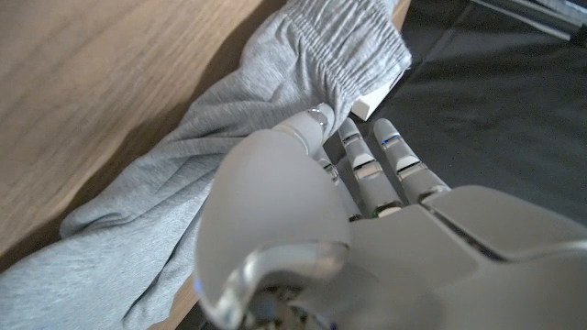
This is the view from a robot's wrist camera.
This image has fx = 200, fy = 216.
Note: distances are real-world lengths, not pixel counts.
1. How far would I have to move to get from pixel 330,69 to pixel 528,109 in a straight line?
roughly 52.6 cm
2. How far away does pixel 330,69 sit from the point where this was shot?
Its depth is about 12.8 cm.
3. How far is pixel 66,185 from me, looking through this camera?
I'd estimate 12.5 cm.
4. From the camera, how far is pixel 56,284?
Its depth is about 13.4 cm.
5. Along the viewing direction, how far away is pixel 528,109?
About 40.5 cm from the camera.
6. Which object has the greater depth, pixel 147,182 or pixel 57,58?
Pixel 147,182 is deeper.
7. What is the Euclidean distance between pixel 57,58 and pixel 56,284?
It's about 13.2 cm.
8. Find the real distance, not the image one, between pixel 66,185 and pixel 147,182.
Best guess: 4.4 cm.
